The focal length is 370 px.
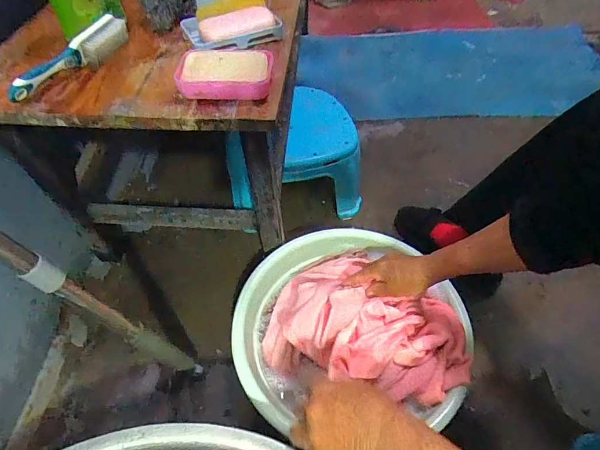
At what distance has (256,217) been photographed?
682mm

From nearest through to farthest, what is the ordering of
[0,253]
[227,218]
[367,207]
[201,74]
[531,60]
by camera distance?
[0,253] → [201,74] → [227,218] → [367,207] → [531,60]

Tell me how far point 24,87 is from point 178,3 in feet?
0.773

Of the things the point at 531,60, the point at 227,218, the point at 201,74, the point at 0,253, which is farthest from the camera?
the point at 531,60

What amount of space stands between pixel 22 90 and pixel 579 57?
1539 millimetres

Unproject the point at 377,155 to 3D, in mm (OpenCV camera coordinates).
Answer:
(218, -195, 1053)

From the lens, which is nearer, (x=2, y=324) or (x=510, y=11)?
(x=2, y=324)

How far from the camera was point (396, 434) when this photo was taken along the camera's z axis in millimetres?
317

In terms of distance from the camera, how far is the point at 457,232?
75.7cm

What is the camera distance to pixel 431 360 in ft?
1.772

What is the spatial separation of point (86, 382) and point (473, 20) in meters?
1.861

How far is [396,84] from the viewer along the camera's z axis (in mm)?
1211

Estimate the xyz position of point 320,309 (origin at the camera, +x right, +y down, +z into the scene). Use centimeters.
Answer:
(3.2, 12.7, 55.7)

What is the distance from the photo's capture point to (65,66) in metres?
0.455

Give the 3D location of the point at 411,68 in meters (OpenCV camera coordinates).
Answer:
(0.368, -0.517, 1.235)

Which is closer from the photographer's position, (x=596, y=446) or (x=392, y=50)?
(x=596, y=446)

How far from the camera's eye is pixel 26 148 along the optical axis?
0.590 meters

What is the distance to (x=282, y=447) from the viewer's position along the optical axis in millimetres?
415

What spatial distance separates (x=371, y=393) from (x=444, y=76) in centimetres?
115.5

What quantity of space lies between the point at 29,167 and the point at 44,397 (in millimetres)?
394

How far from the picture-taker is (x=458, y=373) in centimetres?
53.1

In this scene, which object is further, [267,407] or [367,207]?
[367,207]

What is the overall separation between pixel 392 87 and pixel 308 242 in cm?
75.1
